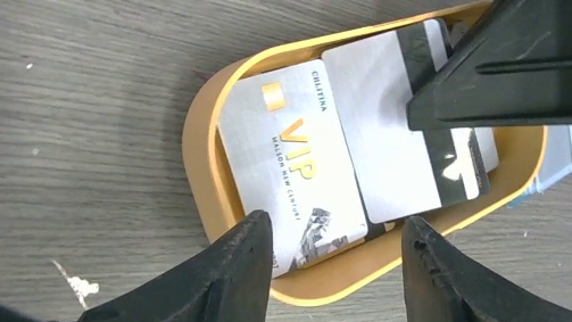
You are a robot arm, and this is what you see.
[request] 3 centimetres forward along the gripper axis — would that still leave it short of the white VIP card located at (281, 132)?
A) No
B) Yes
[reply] B) Yes
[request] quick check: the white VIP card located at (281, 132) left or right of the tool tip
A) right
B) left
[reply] B) left
